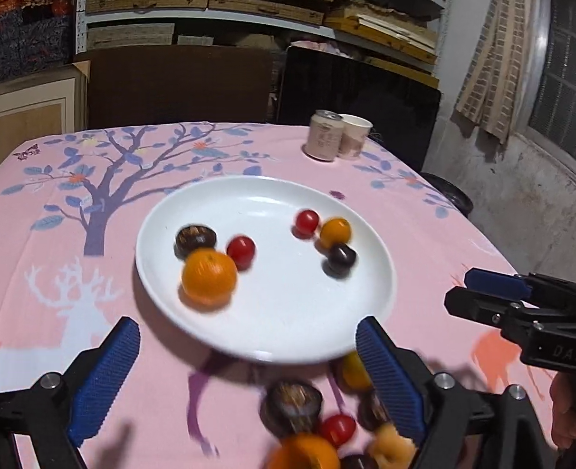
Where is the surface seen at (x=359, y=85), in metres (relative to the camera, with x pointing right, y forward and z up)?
(0.373, 1.286, 0.728)

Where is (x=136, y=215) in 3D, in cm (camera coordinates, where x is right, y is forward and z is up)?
(-18.0, 31.6, 2.4)

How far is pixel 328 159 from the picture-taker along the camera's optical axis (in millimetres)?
563

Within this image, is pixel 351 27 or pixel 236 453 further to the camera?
pixel 351 27

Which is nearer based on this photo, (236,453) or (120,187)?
(236,453)

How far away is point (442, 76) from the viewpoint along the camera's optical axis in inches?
58.33

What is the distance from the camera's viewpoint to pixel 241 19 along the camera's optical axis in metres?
1.032

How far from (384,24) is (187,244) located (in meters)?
1.563

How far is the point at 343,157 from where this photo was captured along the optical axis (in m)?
0.596

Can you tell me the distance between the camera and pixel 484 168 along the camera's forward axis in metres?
1.356

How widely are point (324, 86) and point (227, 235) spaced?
3.860 feet

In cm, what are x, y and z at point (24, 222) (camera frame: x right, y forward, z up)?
(-32.1, 25.0, 1.8)

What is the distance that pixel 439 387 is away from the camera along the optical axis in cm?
6.9

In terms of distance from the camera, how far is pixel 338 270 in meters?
0.297

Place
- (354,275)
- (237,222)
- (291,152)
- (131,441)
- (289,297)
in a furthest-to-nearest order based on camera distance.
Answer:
(291,152)
(237,222)
(354,275)
(289,297)
(131,441)

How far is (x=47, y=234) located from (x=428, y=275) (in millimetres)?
475

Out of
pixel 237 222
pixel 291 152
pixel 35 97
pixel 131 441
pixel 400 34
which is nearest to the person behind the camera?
pixel 131 441

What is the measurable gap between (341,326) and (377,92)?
142.1 centimetres

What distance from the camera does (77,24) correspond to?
29.94 inches

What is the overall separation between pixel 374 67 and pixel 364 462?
5.006 feet

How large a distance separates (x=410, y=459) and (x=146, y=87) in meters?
1.379

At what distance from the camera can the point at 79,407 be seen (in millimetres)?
54

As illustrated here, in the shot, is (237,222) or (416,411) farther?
(237,222)
